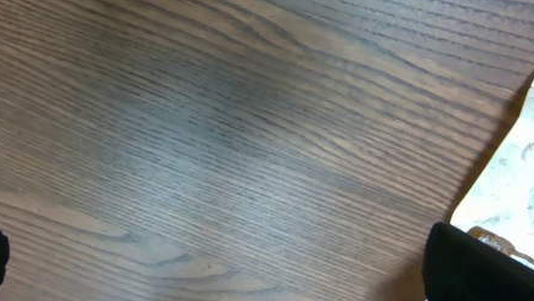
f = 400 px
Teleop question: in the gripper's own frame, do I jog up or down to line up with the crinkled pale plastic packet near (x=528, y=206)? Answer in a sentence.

For pointing at the crinkled pale plastic packet near (x=528, y=206), the required vertical shift in the gripper's frame is down.

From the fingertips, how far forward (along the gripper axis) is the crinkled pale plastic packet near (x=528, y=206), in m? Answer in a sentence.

The gripper's remaining advance to be level with the crinkled pale plastic packet near (x=528, y=206) is 0.081 m.

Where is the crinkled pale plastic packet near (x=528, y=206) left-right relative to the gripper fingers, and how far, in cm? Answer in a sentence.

To be in line with the crinkled pale plastic packet near (x=528, y=206), the fingertips should slide 15.8 cm to the right.

